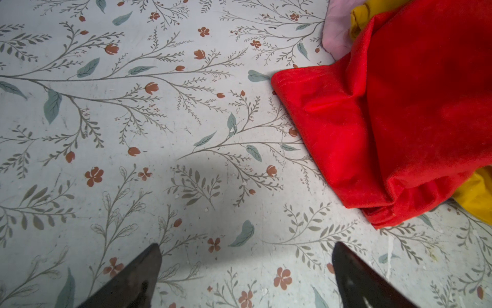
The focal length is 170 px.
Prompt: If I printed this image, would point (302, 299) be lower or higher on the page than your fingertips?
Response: Lower.

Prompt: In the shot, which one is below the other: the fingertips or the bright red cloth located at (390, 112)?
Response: The fingertips.

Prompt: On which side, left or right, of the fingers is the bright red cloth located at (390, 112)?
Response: Right.

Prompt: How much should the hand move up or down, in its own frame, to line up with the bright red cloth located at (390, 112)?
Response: Up by 0.045 meters.

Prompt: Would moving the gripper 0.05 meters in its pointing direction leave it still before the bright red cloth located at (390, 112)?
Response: Yes.

